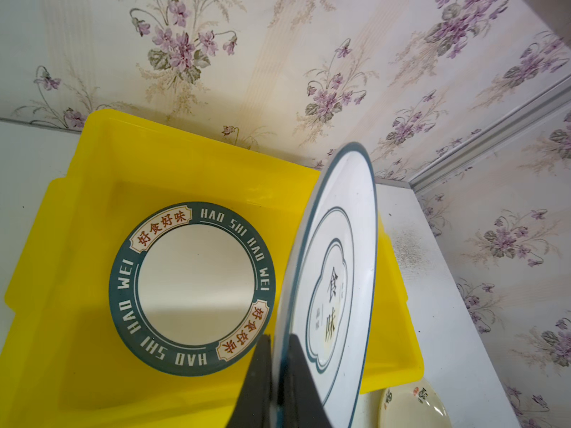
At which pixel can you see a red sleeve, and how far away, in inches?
no red sleeve in this image

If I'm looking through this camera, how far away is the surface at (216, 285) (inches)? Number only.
11.4

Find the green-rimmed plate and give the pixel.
(193, 285)

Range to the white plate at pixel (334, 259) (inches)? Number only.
5.8

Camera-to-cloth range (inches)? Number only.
not visible

